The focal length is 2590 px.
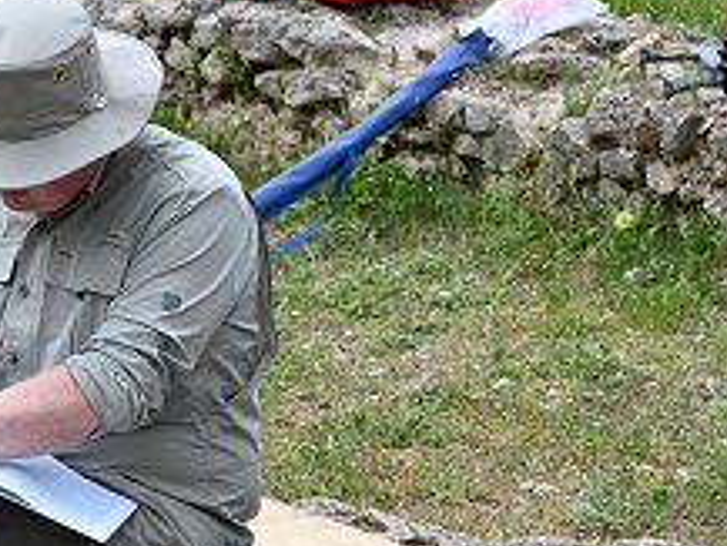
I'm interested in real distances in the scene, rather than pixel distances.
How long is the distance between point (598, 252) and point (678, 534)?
104 inches

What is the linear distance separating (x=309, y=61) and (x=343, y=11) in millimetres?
378

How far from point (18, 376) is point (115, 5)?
6.67 m

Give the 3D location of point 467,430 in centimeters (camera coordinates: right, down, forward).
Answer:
(27, 41, 686)

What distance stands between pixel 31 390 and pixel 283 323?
395 cm

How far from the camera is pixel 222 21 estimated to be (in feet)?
34.2

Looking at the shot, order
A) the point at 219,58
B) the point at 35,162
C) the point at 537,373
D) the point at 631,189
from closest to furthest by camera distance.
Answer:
the point at 35,162 → the point at 537,373 → the point at 631,189 → the point at 219,58

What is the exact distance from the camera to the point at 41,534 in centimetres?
436

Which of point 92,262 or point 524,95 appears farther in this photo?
point 524,95

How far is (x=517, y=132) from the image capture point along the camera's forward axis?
909 centimetres

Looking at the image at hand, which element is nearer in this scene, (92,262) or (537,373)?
(92,262)

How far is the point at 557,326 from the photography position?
25.8 feet

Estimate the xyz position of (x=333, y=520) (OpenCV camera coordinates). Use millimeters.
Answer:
(-60, 500, 5238)

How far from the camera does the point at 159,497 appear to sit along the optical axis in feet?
14.5

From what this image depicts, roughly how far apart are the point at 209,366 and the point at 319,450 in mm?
2184

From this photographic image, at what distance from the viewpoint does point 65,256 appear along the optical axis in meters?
4.46

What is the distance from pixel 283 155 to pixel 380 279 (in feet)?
5.46

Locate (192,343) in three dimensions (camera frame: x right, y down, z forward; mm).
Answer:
(-283, 117, 4308)

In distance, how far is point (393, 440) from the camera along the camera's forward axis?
678 centimetres

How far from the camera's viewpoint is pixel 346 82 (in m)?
9.80

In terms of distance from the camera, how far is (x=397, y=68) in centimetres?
982

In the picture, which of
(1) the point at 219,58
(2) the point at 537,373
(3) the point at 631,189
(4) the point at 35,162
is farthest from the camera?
(1) the point at 219,58
